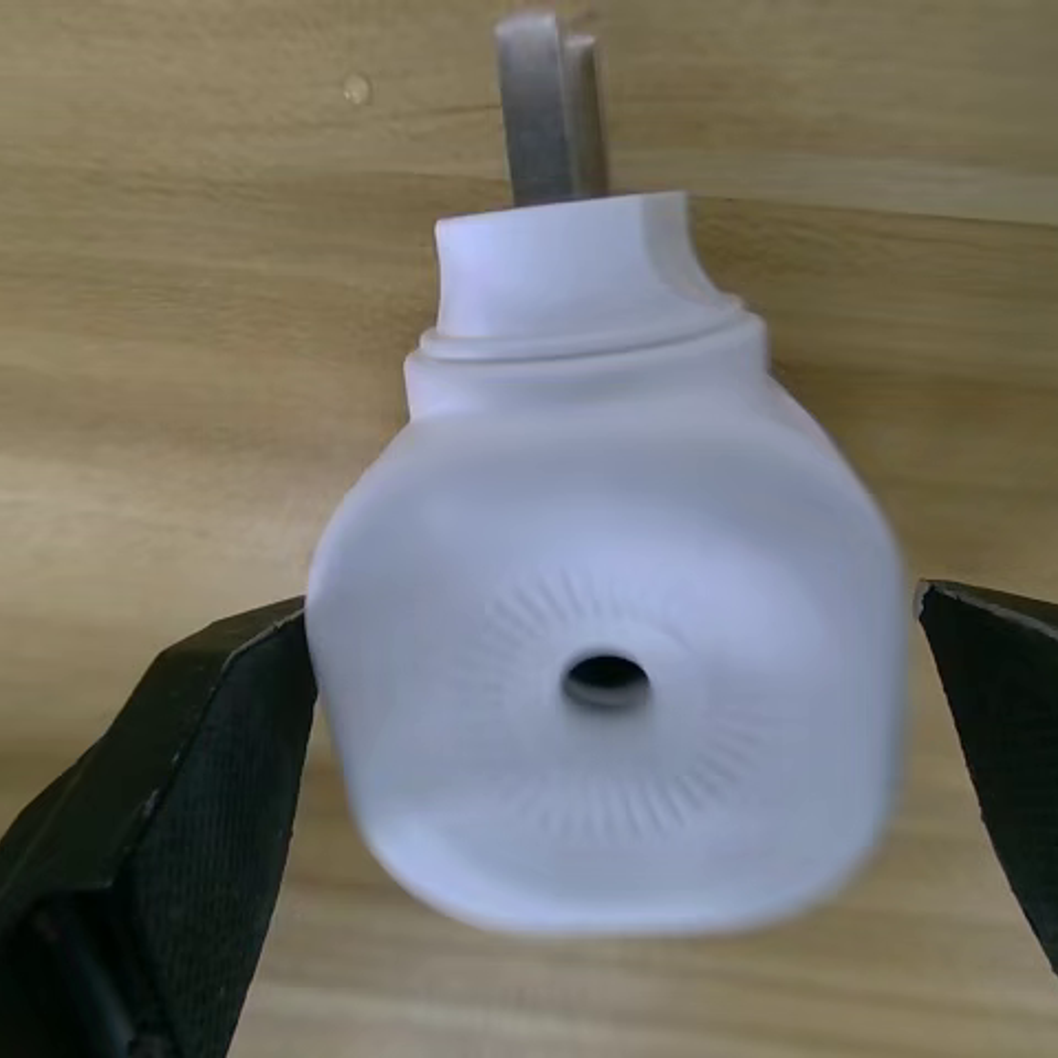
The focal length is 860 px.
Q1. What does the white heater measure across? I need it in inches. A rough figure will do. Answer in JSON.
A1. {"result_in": 2}

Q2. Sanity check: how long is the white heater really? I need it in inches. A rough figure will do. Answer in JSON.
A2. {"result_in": 3}

